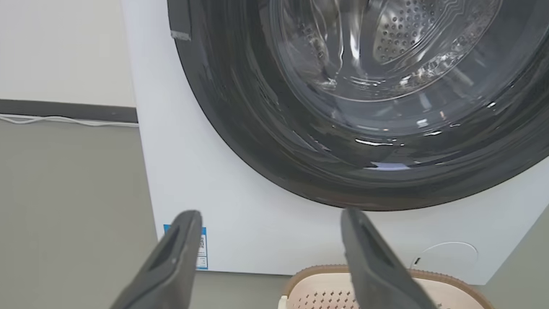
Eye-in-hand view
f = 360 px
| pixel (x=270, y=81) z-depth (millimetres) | 425 |
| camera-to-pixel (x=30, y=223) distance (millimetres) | 750 |
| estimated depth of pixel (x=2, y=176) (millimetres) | 866 |
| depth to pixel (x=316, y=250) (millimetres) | 603 |
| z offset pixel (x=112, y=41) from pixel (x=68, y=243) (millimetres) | 300 |
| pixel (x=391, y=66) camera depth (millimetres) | 462 |
